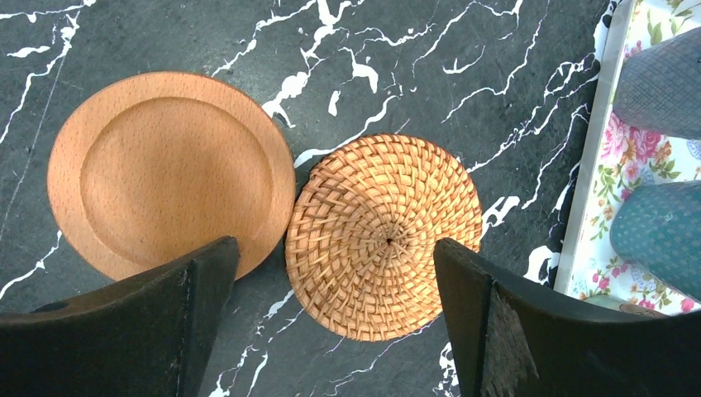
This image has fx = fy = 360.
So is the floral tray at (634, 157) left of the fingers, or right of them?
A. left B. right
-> B
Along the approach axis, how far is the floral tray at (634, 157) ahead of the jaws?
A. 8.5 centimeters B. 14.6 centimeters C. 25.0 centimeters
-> A
